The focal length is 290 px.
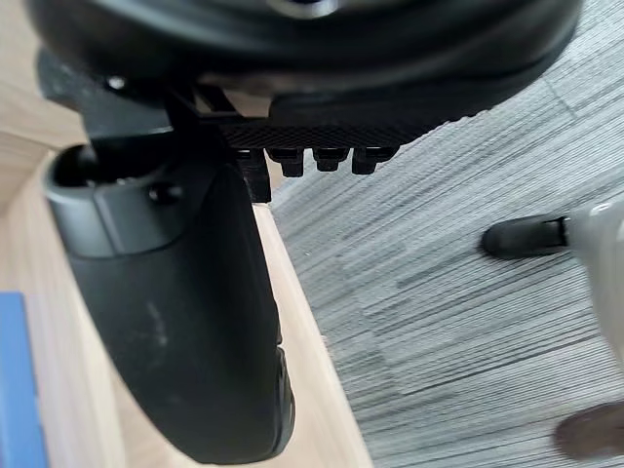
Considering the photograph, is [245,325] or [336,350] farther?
[336,350]

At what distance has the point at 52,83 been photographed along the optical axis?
0.051 m

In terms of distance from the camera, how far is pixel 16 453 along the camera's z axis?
0.300m

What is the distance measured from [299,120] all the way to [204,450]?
0.100 m

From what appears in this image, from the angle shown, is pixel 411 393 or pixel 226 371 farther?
pixel 411 393

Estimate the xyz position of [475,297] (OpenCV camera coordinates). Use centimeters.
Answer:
(28.1, 10.9, 52.5)

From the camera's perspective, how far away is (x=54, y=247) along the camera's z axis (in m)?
0.323

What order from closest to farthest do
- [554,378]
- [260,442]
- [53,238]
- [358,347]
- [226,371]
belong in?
[226,371] → [260,442] → [53,238] → [554,378] → [358,347]

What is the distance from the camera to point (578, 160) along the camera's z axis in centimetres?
46.8

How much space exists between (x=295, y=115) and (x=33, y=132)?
0.447m

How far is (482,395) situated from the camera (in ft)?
1.673

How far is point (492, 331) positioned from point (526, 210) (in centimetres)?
21.4

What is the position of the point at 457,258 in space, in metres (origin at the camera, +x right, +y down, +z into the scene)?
(0.258, 0.041, 0.543)

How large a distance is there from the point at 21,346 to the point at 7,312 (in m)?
0.044

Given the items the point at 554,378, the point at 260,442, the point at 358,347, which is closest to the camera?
the point at 260,442

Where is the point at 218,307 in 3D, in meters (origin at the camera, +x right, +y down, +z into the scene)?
(-0.022, 0.016, 0.066)

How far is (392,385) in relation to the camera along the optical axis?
581 mm

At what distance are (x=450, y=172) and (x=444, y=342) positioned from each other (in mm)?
319

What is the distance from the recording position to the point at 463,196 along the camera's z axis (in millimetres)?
545

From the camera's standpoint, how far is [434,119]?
0.214 ft

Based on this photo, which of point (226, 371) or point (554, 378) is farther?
point (554, 378)

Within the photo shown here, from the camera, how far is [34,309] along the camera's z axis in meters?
0.340

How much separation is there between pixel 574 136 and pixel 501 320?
1.059ft
